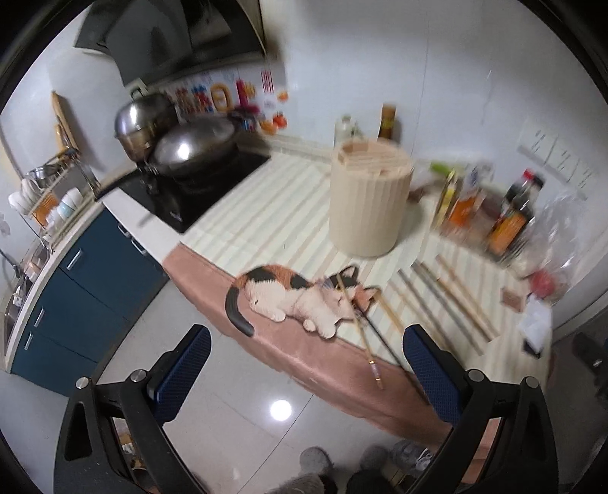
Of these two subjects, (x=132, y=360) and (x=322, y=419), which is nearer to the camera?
(x=322, y=419)

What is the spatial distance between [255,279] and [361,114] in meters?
0.502

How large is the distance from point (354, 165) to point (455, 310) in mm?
342

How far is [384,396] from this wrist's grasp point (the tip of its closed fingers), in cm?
29.9

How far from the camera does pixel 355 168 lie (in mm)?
342

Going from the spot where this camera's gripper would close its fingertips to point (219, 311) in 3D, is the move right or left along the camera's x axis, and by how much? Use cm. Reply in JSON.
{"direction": "left", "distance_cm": 17.3}

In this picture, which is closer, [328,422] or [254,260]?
[254,260]

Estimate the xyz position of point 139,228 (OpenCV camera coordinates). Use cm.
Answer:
(-53.1, -9.4, 60.2)

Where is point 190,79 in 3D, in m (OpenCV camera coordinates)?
(-0.496, -0.765, 0.683)

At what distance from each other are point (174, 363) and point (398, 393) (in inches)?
14.43

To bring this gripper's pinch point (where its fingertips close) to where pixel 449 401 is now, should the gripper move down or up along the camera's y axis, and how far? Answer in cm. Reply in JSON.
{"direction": "down", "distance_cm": 2.0}

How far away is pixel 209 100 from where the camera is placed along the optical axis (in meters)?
0.745

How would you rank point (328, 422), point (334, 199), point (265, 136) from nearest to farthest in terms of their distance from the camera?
point (334, 199)
point (265, 136)
point (328, 422)

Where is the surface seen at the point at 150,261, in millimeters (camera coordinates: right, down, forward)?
(-951, 22, 1194)

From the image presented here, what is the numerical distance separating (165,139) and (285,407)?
3.906 feet

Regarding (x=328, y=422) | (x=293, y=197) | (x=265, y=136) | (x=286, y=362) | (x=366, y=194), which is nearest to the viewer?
(x=366, y=194)

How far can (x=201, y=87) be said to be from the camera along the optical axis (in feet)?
2.311

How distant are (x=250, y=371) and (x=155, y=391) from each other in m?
1.146

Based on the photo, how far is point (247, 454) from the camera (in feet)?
2.612

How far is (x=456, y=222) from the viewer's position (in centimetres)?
47.1

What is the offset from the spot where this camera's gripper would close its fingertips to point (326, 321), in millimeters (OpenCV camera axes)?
(37, 80, 276)

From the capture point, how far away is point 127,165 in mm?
887

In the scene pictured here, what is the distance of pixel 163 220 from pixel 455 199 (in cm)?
78.2

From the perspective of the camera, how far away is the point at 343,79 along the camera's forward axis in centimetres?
46.6

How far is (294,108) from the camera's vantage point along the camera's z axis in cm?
61.7

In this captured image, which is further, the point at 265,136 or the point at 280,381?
the point at 280,381

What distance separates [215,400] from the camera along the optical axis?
0.963 meters
